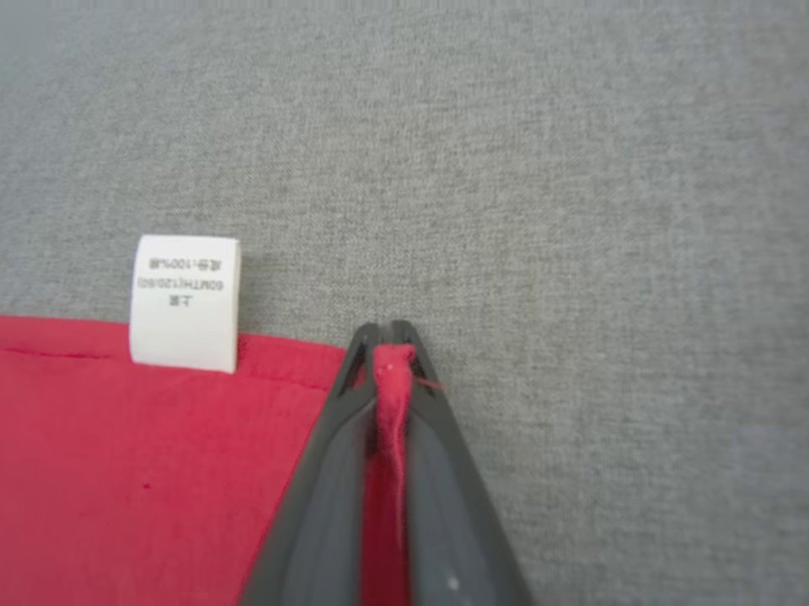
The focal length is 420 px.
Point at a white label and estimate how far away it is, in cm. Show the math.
Pixel: (184, 291)
Endpoints: (181, 366), (188, 237)
Span in pixels = √((188 − 181)² + (366 − 237)²) = 129 px
Real span ≈ 3.2 cm
Distance from the camera = focal length × real span / span in pixels = 420 × 3.2 / 129 = 10.4 cm
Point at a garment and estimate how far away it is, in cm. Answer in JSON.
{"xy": [61, 474], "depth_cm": 10.2}
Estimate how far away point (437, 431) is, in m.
0.069
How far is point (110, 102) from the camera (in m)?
0.156
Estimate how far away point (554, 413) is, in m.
0.085
